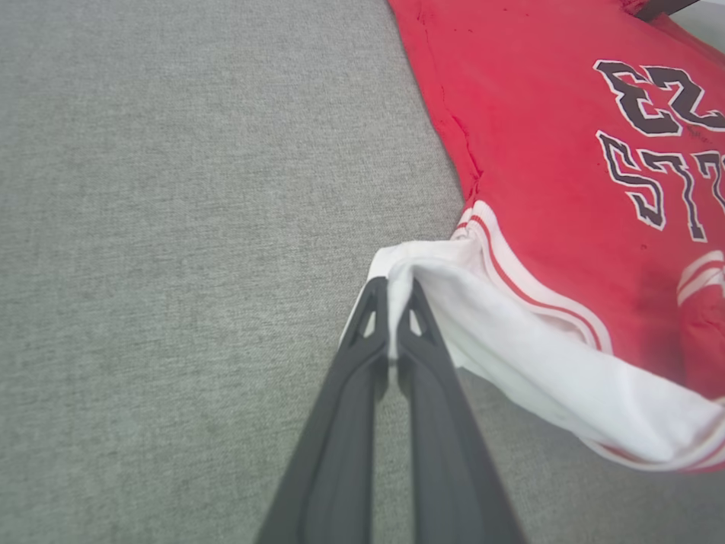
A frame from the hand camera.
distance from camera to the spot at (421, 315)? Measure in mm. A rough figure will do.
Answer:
86
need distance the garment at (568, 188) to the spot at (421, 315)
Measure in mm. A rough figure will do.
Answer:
161
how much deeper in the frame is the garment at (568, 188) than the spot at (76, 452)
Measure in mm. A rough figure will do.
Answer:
63
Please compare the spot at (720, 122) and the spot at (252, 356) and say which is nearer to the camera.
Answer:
spot at (252, 356)
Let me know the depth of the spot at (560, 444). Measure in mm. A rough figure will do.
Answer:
147
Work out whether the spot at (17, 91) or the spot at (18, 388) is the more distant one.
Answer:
spot at (17, 91)
